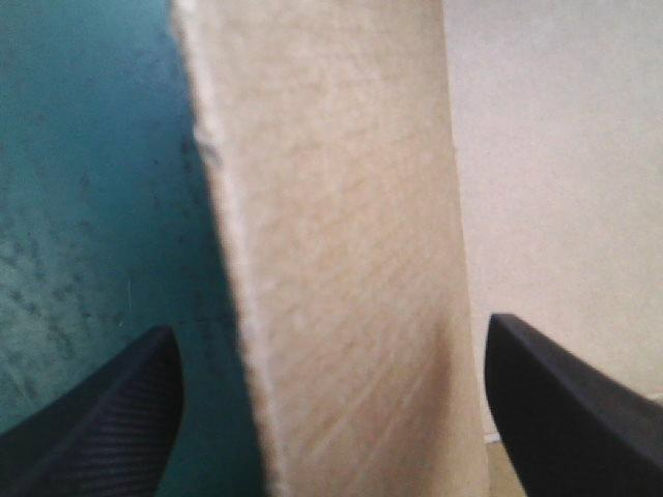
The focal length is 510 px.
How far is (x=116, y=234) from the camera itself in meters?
0.167

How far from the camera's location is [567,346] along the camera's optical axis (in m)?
0.196

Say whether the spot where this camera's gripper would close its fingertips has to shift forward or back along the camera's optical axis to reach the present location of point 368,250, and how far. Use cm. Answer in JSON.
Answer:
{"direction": "back", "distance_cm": 2.4}

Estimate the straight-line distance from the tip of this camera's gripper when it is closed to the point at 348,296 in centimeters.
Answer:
3.8

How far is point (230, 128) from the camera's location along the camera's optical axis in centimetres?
6.1

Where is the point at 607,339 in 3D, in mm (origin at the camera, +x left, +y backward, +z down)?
(-107, -198, 45)

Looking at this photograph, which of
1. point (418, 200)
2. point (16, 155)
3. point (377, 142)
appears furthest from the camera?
point (16, 155)

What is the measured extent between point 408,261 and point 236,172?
0.216 ft

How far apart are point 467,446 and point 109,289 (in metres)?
0.125

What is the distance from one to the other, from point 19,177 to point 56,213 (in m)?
0.015

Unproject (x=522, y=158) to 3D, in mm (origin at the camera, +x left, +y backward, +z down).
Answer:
(-68, -180, -22)

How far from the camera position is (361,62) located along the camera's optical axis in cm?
9.8

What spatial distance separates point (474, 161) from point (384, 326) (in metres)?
0.095

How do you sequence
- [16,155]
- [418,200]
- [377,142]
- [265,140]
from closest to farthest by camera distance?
[265,140] → [377,142] → [418,200] → [16,155]

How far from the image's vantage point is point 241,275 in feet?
0.204

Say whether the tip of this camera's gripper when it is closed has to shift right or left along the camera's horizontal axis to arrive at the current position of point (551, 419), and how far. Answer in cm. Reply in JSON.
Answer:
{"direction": "right", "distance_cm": 3.7}

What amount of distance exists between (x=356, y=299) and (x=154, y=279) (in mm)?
103

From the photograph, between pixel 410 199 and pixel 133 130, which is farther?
pixel 133 130

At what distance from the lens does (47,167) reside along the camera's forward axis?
0.527 feet

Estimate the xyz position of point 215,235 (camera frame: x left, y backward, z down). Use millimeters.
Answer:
(37, -171, 4)

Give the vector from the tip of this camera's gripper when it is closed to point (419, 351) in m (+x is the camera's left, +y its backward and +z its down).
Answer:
(-0.020, -0.001, -0.001)

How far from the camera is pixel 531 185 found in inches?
7.16

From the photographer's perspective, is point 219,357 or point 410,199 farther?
point 219,357

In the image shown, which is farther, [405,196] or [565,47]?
[565,47]

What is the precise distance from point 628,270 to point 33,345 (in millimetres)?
212

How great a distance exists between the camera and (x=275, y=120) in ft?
0.227

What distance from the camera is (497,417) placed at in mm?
113
